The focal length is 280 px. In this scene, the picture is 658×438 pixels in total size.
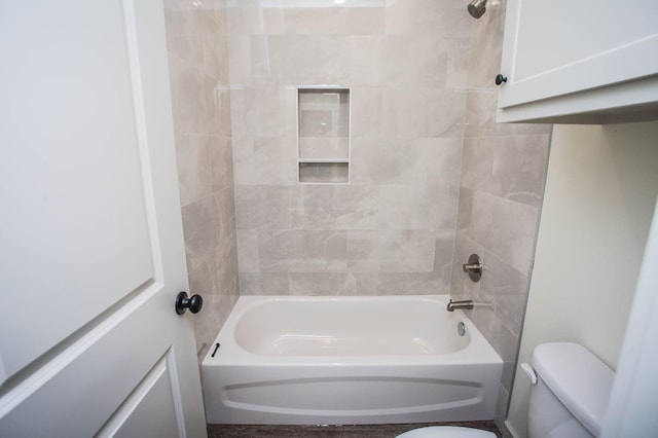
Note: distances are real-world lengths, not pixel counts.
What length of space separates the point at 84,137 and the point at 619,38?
949 millimetres

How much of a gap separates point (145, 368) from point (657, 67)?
3.67ft

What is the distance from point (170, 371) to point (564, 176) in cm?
148

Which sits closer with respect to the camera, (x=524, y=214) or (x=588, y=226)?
(x=588, y=226)

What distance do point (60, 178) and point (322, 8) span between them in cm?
179

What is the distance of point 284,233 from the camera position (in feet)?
6.46

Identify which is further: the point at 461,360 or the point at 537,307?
the point at 461,360

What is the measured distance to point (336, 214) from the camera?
6.38 feet

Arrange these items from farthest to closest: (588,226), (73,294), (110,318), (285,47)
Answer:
(285,47) → (588,226) → (110,318) → (73,294)

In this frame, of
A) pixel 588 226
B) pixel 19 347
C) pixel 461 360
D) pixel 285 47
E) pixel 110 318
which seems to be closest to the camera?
pixel 19 347

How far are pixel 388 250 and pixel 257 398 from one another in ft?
3.95

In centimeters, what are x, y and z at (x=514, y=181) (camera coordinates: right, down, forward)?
(88, -18, 131)

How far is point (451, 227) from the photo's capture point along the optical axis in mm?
1956

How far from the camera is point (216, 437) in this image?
1409 mm

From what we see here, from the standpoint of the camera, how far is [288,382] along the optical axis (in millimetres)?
1423

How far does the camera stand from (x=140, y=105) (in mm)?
618

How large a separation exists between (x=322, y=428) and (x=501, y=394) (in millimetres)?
952

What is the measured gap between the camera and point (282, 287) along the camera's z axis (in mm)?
2051

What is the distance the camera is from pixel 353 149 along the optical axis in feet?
6.08

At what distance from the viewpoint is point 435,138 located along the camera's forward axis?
6.04 ft

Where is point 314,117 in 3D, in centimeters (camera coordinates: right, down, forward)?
(-10, -70, 190)

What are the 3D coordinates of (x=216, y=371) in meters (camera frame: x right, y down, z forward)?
(-0.57, 0.77, 1.40)

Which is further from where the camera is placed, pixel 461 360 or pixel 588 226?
pixel 461 360
